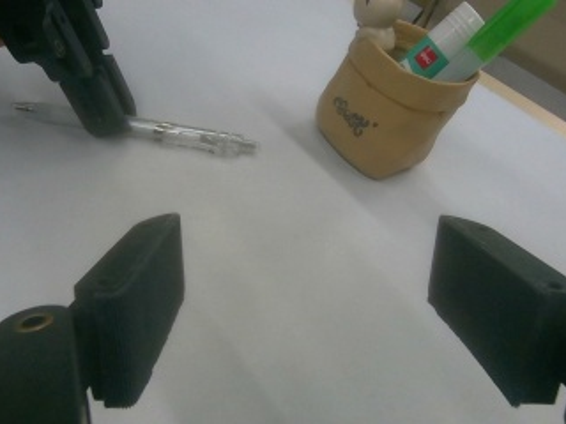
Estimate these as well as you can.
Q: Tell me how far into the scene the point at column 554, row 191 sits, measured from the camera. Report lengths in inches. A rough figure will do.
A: 12 inches.
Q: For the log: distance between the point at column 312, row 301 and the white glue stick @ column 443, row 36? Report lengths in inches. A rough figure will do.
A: They're about 7 inches apart.
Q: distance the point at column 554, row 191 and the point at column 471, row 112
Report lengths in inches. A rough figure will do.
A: 4 inches
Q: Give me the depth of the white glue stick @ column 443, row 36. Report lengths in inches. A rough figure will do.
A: About 9 inches.
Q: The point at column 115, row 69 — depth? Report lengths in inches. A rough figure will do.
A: Looks like 9 inches.
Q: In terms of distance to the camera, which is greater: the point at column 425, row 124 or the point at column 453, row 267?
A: The point at column 425, row 124 lies farther out.
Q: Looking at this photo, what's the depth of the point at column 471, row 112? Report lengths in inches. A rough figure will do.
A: 14 inches from the camera.
